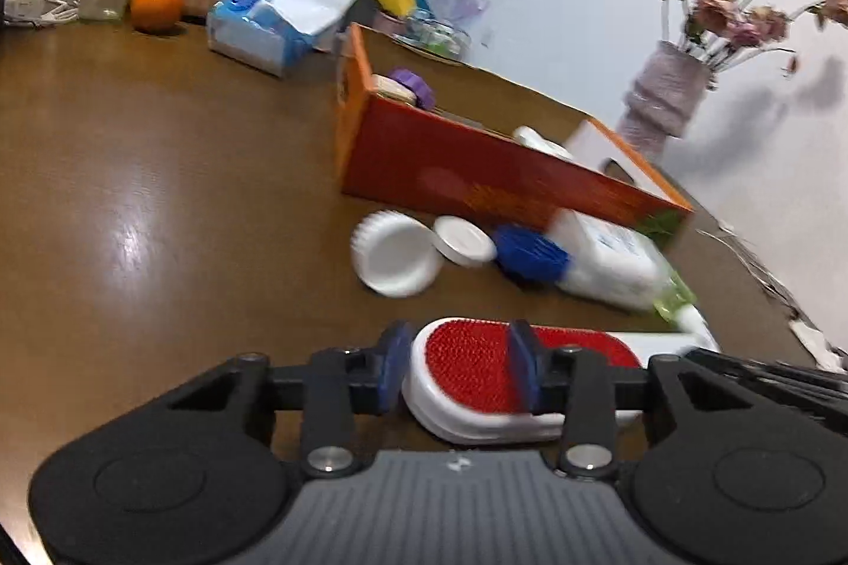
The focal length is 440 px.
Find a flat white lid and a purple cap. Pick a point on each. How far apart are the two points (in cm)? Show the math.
Flat white lid: pixel (463, 240), depth ~ 28.2 cm
Purple cap: pixel (413, 86), depth ~ 42.0 cm
Offset across the image ~ 15.2 cm
Depth offset = 42.0 - 28.2 = 13.8 cm
Straight-line distance = sqrt(offset across the image**2 + depth offset**2) = sqrt(15.2**2 + 13.8**2) = 20.5 cm
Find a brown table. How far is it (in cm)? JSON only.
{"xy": [167, 157], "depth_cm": 22.6}
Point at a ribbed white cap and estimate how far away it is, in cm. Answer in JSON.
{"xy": [396, 252], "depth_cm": 22.1}
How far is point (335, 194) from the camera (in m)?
0.28
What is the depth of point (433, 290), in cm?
24.4
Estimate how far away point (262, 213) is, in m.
0.23
